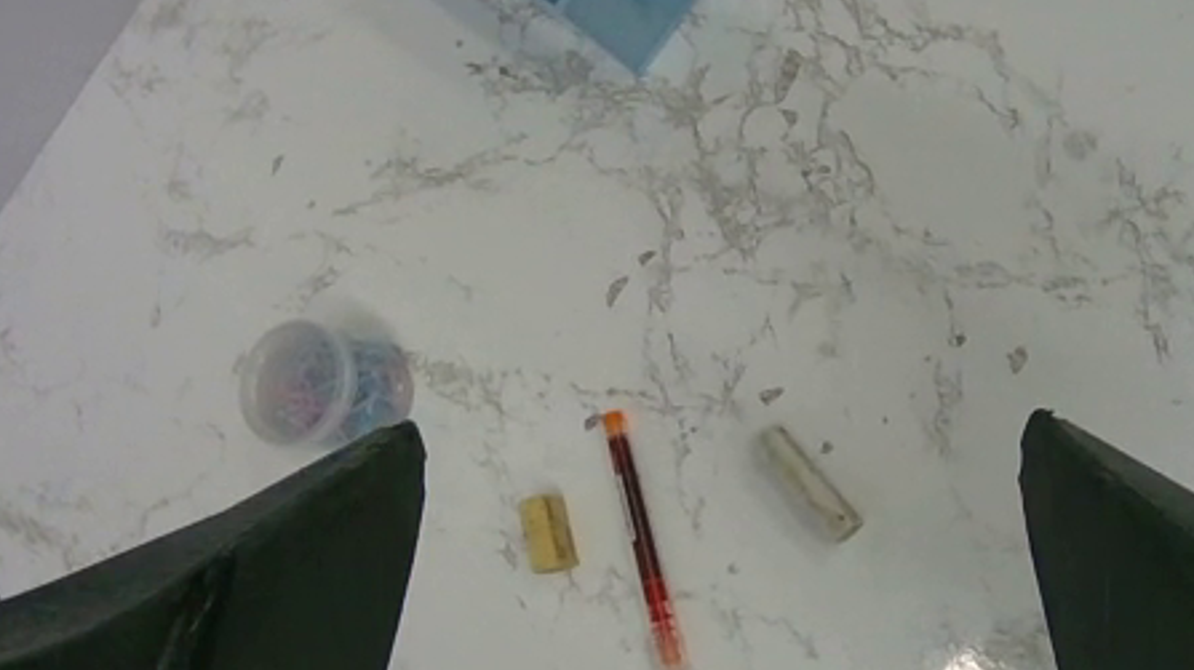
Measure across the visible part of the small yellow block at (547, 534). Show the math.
Actual size ≈ 3.1 cm
Edge pixels: (539, 498), (556, 568)
Apparent size = √((556 − 539)² + (568 − 498)²) = 72 px
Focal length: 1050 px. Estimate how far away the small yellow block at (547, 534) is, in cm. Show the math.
Depth = focal length × actual size ÷ apparent size = 1050 × 3.1 ÷ 72 = 45.2 cm
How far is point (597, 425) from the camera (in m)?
0.478
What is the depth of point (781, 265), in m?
0.464
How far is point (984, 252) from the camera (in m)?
0.435
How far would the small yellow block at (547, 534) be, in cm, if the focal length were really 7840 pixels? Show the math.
Depth = focal length × actual size ÷ apparent size = 7840 × 3.1 ÷ 72 = 337.6 cm
